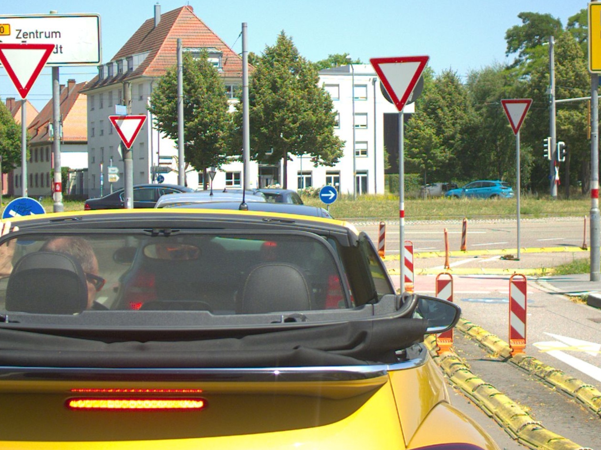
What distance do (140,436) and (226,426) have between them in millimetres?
182

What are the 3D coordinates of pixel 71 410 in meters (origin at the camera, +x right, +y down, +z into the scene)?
(-0.47, 0.38, 3.36)

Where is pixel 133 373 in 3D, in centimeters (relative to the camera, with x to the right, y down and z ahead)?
(-37, 33, 365)

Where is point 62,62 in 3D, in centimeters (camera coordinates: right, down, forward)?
(-312, -212, 2132)

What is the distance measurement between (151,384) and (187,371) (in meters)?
0.10

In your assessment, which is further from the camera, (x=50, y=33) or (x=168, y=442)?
(x=50, y=33)

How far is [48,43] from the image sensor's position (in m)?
25.3

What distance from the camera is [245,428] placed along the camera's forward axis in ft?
11.4

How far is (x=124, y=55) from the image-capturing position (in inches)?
1005

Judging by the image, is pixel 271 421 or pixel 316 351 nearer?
pixel 271 421

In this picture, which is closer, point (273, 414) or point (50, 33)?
point (273, 414)

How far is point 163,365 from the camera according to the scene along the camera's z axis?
370 centimetres

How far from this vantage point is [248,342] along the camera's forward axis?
4541 millimetres

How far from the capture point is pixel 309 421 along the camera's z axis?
138 inches

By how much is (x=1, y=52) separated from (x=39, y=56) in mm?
4109

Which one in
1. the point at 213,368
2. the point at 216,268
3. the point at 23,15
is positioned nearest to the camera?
the point at 213,368

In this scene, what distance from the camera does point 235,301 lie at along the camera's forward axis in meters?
4.65

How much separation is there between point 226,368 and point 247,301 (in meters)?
0.94

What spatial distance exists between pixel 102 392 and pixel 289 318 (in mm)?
1122

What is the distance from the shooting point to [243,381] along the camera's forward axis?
359cm

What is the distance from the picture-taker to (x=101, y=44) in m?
25.5

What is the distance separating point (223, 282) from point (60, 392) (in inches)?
44.2

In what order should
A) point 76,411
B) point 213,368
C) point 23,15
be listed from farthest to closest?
point 23,15, point 213,368, point 76,411
